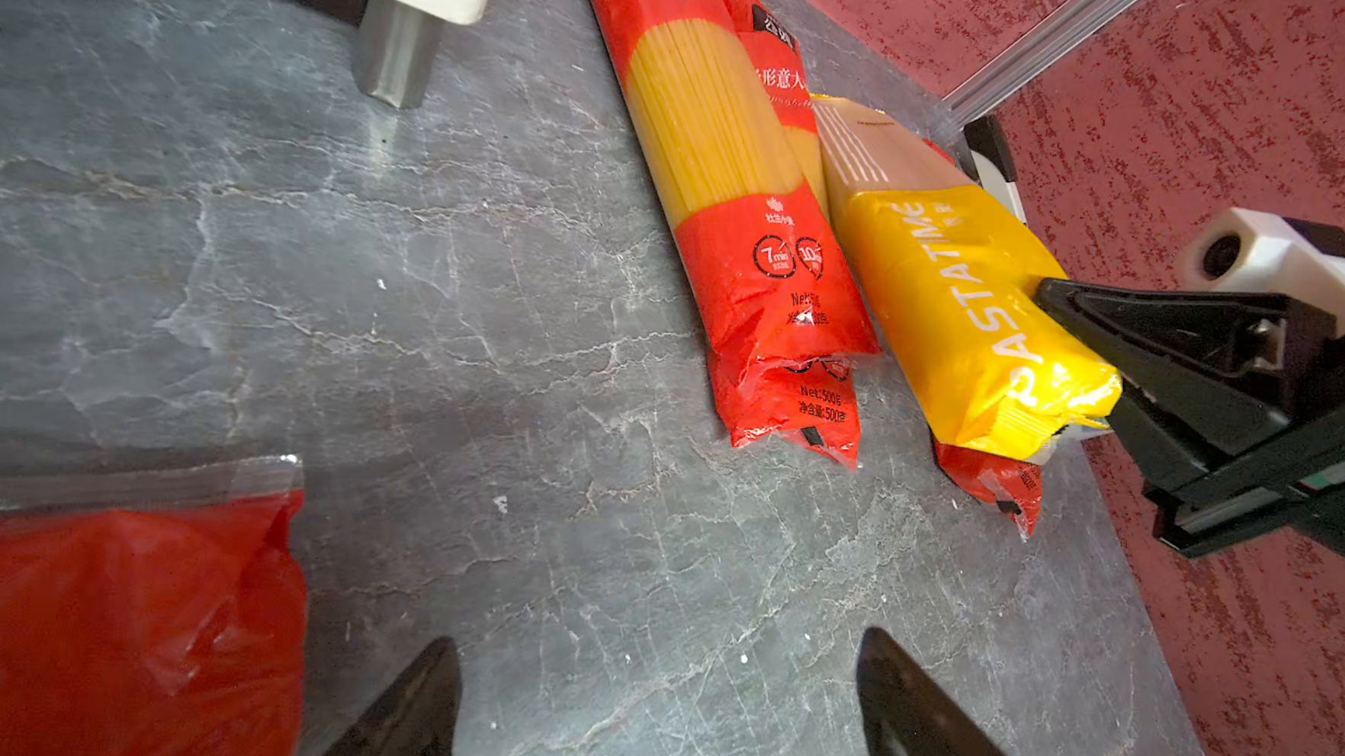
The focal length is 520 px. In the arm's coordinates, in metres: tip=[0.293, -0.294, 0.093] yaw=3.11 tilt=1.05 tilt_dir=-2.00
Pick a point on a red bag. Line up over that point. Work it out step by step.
Red bag: at (118, 626)
Spot straight below the gripper: (497, 658)
Offset right in the image ≈ -0.082 m
Offset up in the image ≈ 0.006 m
Image right, in the arm's axes = (cos(yaw), sin(yaw)) = (cos(3.11), sin(3.11)) = (-1.000, 0.032)
Image up, in the arm's axes = (-sin(yaw), cos(yaw)) = (-0.032, -1.000)
Move = offset right × image right + offset up × image up = -0.082 × (-1.000, 0.032) + 0.006 × (-0.032, -1.000) = (0.082, -0.009) m
Goal = tip + move = (0.293, -0.294) + (0.082, -0.009) = (0.375, -0.303) m
Length of the move = √(0.082² + (-0.009)²) = 0.082 m
Lined up before the move (within 0.02 m)? 0.082 ≥ 0.02, so no
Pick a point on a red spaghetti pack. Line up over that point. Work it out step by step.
Red spaghetti pack: at (779, 302)
Spot straight below the gripper: (497, 658)
Offset right in the image ≈ 0.092 m
Offset up in the image ≈ 0.127 m
Image right, in the arm's axes = (cos(yaw), sin(yaw)) = (cos(3.11), sin(3.11)) = (-1.000, 0.032)
Image up, in the arm's axes = (-sin(yaw), cos(yaw)) = (-0.032, -1.000)
Move = offset right × image right + offset up × image up = 0.092 × (-1.000, 0.032) + 0.127 × (-0.032, -1.000) = (-0.096, -0.124) m
Goal = tip + move = (0.293, -0.294) + (-0.096, -0.124) = (0.197, -0.418) m
Length of the move = √((-0.096)² + (-0.124)²) = 0.157 m
Lined up before the move (within 0.02 m)? 0.157 ≥ 0.02, so no
